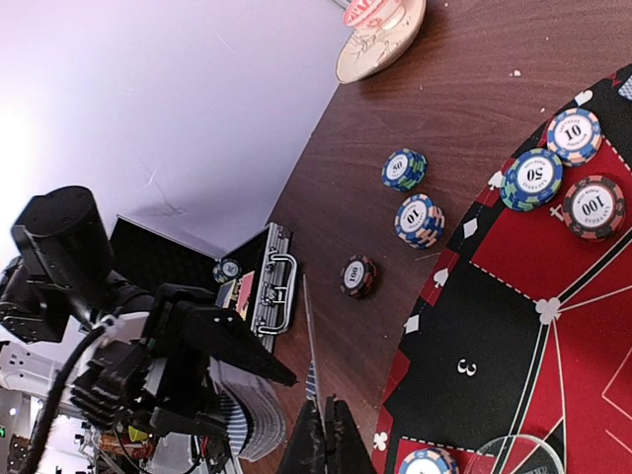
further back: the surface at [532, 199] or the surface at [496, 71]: the surface at [496, 71]
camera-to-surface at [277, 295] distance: 16 in
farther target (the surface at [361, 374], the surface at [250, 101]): the surface at [250, 101]
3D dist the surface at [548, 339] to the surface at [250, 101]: 22 in
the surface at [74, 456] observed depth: 86 in
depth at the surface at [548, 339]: 6 in
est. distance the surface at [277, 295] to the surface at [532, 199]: 12 in
